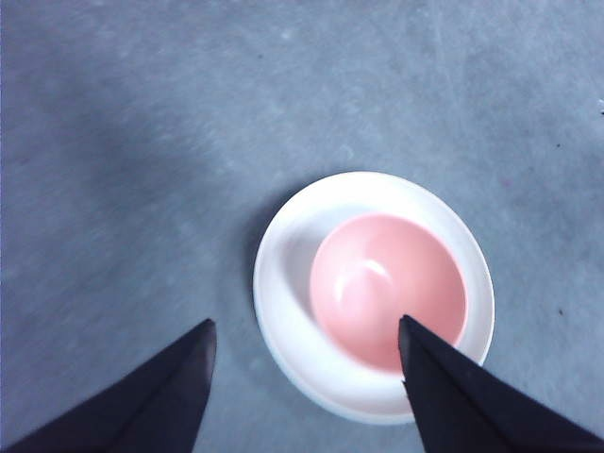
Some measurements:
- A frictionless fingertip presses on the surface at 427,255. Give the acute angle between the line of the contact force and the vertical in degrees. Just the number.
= 67
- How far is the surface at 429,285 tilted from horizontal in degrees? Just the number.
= 64
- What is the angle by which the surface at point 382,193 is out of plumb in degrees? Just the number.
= 58
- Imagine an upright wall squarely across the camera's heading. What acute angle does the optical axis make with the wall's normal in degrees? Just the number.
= 68
